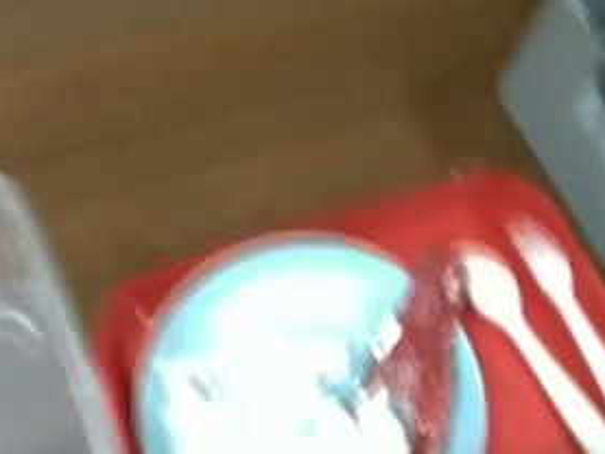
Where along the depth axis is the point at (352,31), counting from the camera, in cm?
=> I'd estimate 53.8 centimetres.
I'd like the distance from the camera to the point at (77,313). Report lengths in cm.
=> Estimated at 40.4 centimetres.
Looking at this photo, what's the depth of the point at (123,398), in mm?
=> Its depth is about 376 millimetres.
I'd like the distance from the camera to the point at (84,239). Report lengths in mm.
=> The point at (84,239) sits about 434 millimetres away.
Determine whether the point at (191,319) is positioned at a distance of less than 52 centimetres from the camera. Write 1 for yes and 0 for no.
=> 1
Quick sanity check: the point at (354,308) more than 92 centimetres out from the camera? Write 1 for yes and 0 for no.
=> 0
